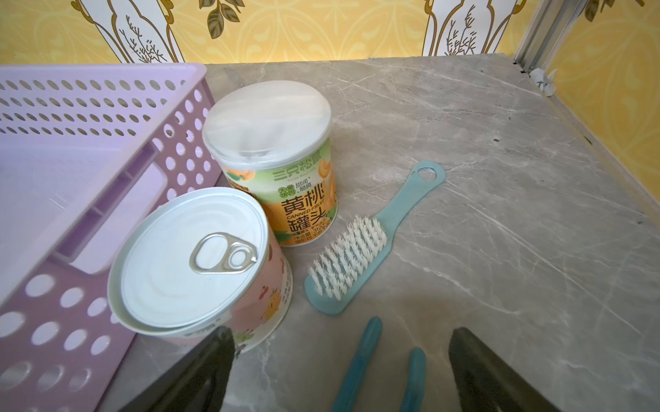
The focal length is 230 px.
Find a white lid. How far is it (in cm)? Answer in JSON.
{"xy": [266, 125], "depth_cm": 13.8}
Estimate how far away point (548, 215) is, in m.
0.20
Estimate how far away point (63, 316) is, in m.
0.11
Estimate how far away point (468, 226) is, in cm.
19.4
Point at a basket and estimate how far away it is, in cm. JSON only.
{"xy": [104, 152], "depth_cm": 26.4}
